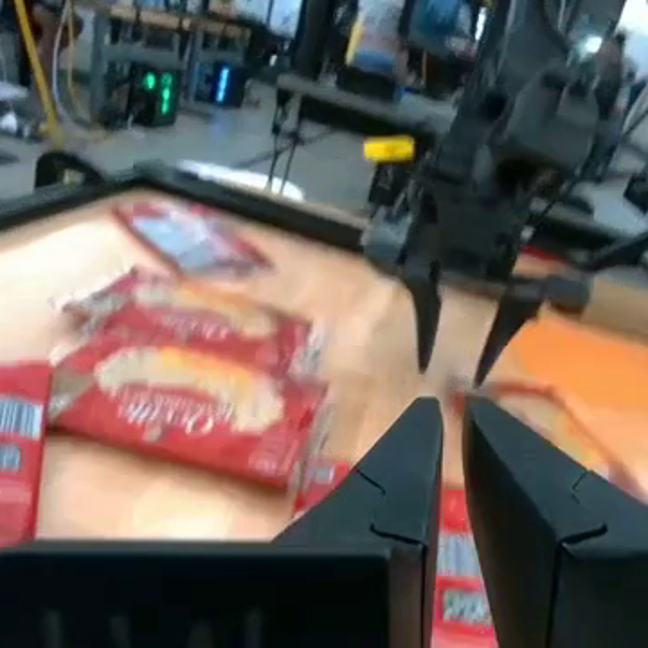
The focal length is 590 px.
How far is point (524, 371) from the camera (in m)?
0.554
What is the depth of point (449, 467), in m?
0.387
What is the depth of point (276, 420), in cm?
35.8
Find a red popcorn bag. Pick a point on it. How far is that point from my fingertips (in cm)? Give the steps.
Where the fingertips would meet: pixel (451, 432), depth ≈ 11.0 cm
Red popcorn bag: pixel (162, 398), depth ≈ 34.6 cm
Ahead = object depth − fingertip depth = 34.6 − 11.0 = 23.6 cm
Right of the fingertips ≈ -14.9 cm
Down from the fingertips ≈ 2.2 cm
Total distance = √(ahead² + right² + down²) = √(23.6² + (-14.9)² + 2.2²) = 28.0 cm
